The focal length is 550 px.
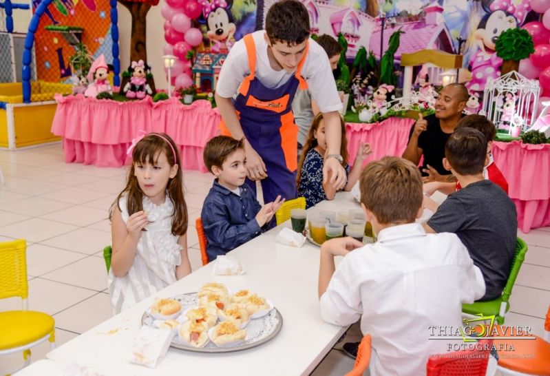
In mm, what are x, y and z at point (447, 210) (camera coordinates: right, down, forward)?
(707, 92, 2273)

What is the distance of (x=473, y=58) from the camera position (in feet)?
21.6

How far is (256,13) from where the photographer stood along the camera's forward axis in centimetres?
801

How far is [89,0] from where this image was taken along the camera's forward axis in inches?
363

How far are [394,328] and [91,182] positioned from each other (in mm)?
5219

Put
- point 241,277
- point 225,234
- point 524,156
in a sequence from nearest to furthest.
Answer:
point 241,277, point 225,234, point 524,156

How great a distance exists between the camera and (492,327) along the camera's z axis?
6.16ft

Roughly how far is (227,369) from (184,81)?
7.16m

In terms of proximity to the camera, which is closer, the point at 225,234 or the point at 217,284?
the point at 217,284

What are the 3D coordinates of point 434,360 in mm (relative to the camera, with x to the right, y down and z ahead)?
(375, 405, 1300)

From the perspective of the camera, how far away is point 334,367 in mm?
2758

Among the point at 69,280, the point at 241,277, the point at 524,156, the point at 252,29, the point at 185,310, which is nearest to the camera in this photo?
the point at 185,310

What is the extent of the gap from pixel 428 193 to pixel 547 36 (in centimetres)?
402

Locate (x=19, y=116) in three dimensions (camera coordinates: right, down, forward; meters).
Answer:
(-3.50, -0.99, 7.60)

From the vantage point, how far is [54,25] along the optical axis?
353 inches

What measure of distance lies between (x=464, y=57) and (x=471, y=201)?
4.91m

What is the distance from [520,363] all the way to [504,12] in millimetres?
5362

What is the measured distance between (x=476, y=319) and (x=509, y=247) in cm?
42

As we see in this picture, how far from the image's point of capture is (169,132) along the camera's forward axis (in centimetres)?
673

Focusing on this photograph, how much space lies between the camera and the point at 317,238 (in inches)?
91.4

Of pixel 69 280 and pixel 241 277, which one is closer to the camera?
pixel 241 277

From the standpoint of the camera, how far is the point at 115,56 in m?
8.35
